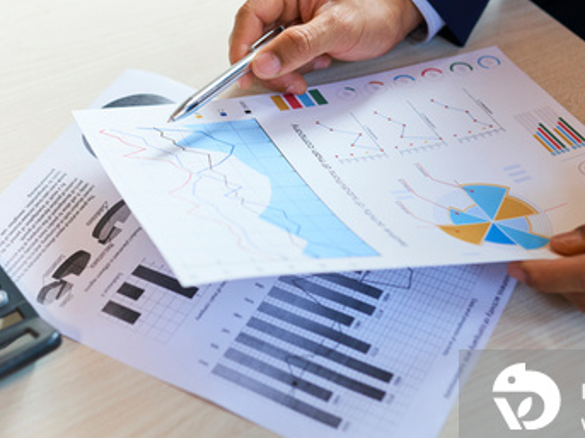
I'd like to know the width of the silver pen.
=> 0.3 inches
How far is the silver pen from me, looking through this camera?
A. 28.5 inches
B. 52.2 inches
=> A
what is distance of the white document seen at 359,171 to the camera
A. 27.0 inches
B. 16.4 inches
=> A
